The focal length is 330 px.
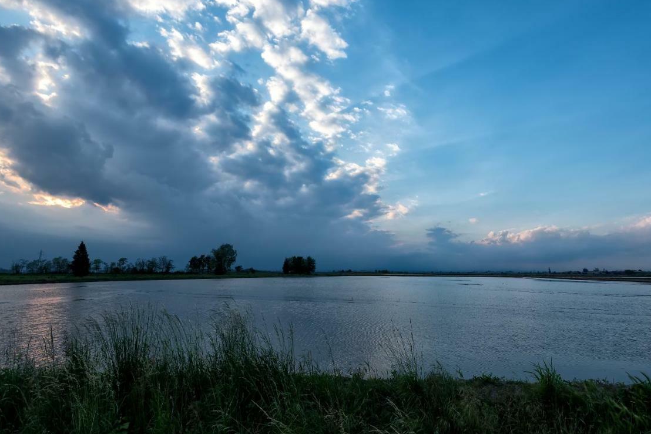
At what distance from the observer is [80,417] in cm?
440

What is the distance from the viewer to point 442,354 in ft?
39.0

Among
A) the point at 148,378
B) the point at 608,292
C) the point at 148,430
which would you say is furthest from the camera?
the point at 608,292

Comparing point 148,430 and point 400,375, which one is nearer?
point 148,430

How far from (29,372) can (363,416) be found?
235 inches

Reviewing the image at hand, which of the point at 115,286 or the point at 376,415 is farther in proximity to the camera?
the point at 115,286

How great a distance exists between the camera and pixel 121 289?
48315 mm

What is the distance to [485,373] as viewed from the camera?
30.4ft

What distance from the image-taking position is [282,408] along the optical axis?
540 centimetres

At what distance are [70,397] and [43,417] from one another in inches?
33.3

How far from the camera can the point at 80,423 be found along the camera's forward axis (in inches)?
175

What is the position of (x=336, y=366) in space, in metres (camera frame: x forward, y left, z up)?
(10.10, -0.38, -4.70)

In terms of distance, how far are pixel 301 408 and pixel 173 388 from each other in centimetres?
254

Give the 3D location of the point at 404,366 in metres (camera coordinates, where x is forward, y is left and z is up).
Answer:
(8.16, -2.03, -3.84)

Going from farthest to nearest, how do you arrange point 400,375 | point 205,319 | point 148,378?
1. point 205,319
2. point 400,375
3. point 148,378

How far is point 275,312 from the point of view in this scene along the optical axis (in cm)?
2312

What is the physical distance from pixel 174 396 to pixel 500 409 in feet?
18.5

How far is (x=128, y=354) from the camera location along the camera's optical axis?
666cm

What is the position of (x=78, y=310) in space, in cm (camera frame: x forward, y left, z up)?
(2368, 1706, -664)

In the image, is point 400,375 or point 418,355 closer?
point 400,375

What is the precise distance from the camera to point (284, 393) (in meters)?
5.36

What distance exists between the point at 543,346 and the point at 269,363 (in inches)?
503

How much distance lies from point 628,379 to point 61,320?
2559cm
